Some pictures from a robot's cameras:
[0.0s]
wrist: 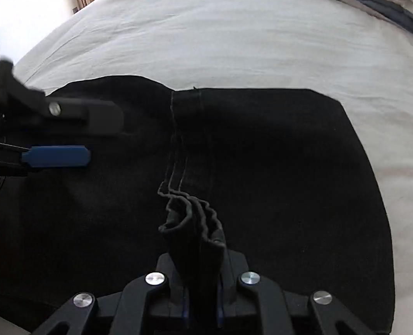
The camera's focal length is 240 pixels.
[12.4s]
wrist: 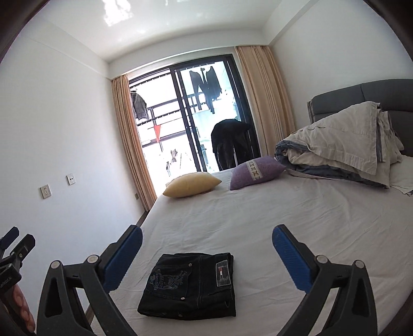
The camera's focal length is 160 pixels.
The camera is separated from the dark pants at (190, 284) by 14.6 inches.
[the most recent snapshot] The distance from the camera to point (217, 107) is 117.2 inches.
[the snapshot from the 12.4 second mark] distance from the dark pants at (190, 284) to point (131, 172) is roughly 101.8 inches
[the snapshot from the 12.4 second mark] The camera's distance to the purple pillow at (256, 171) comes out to 43.2 inches.
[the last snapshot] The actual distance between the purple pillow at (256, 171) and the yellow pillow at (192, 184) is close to 18.5 inches.
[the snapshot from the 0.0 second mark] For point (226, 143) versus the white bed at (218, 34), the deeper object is the white bed at (218, 34).
